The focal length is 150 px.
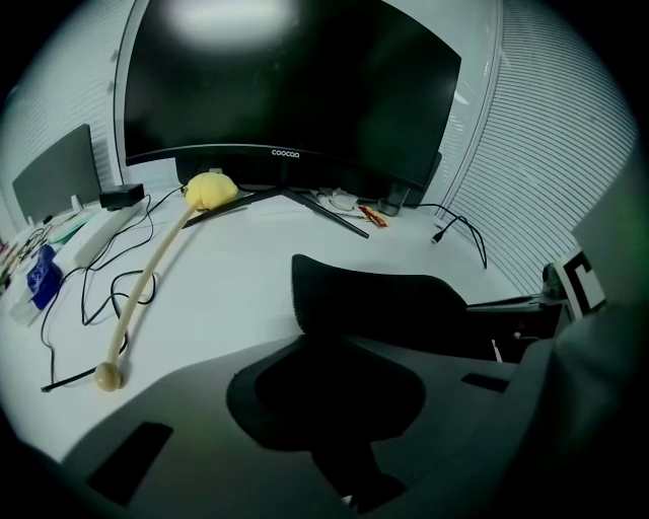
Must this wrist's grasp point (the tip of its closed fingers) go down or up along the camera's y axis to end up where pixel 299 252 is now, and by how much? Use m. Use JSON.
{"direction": "up", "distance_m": 0.065}

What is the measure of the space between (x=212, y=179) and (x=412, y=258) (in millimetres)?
400

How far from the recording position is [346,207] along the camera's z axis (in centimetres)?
32.6

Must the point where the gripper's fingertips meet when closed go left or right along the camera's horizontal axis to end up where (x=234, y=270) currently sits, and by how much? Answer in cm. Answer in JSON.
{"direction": "left", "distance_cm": 11.2}

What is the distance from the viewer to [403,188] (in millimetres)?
375

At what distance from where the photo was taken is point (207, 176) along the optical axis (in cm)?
20.7

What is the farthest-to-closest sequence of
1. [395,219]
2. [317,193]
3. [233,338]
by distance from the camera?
[395,219] > [317,193] > [233,338]

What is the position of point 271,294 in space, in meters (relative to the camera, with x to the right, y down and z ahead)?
(-0.055, 0.036, 0.157)

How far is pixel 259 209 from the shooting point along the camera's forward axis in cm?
27.1

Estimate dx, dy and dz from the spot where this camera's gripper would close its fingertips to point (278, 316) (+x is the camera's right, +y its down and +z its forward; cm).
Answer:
(-5.1, 0.1, 3.0)

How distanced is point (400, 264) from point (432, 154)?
0.25m

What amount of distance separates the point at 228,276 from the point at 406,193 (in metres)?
0.46

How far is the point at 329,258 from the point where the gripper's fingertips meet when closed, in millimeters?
124

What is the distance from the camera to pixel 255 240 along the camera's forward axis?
0.21 m

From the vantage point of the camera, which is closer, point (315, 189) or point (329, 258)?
point (329, 258)

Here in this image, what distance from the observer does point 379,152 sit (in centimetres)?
23.4

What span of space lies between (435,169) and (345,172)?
0.37 m

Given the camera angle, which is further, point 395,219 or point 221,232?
point 395,219

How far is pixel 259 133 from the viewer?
180mm

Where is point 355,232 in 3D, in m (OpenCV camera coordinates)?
(0.064, -0.056, 0.293)

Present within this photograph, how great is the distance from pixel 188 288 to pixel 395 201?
1.629 ft

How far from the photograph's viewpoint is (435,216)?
0.66 m

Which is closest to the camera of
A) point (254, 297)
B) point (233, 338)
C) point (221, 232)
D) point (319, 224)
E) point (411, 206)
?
point (233, 338)

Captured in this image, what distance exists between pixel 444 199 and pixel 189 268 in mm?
944

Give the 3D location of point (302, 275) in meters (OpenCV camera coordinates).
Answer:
(-0.022, 0.015, 0.163)

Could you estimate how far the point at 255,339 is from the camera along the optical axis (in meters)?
0.12

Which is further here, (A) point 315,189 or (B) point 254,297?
(A) point 315,189
